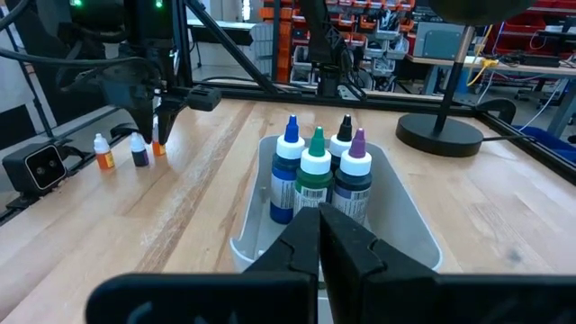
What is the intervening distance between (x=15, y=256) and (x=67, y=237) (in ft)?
0.129

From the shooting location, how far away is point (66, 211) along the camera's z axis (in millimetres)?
324

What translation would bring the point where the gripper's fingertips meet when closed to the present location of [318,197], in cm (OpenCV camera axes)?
(1.6, 1.4, 16.7)

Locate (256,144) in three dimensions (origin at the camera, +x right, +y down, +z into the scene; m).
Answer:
(-0.058, -0.032, 0.503)

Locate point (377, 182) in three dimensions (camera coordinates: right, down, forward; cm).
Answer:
(9.4, 2.1, 31.4)

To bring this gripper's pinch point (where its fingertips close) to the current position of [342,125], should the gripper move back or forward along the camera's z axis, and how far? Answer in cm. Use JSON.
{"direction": "forward", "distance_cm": 17.9}

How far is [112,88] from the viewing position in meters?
0.347

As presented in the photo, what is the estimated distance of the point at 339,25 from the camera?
2.089 metres

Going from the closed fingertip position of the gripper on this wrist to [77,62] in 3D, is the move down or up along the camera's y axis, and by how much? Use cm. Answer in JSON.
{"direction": "up", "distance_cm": 12.6}

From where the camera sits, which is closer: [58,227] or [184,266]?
[184,266]

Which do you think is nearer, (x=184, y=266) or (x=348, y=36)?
(x=184, y=266)

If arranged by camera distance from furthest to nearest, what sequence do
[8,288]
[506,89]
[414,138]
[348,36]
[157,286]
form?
[506,89] → [348,36] → [414,138] → [8,288] → [157,286]

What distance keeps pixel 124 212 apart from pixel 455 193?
423mm

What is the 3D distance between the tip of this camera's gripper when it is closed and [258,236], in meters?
0.210

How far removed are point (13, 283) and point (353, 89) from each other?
678 millimetres

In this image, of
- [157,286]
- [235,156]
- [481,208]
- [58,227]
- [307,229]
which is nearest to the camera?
[157,286]

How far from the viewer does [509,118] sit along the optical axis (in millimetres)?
692

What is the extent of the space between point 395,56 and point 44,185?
6.933ft

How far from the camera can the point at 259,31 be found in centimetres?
250.0

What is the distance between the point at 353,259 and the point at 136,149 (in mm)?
410

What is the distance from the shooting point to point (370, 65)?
214.2cm

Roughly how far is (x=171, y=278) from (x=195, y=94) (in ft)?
1.252

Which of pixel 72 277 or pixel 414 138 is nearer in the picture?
pixel 72 277

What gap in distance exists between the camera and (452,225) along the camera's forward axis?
34.1cm

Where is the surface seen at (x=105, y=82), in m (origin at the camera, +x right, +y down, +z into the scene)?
(-0.218, -0.095, 0.343)

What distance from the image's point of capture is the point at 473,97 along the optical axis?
3041mm

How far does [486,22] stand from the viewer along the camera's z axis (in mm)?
443
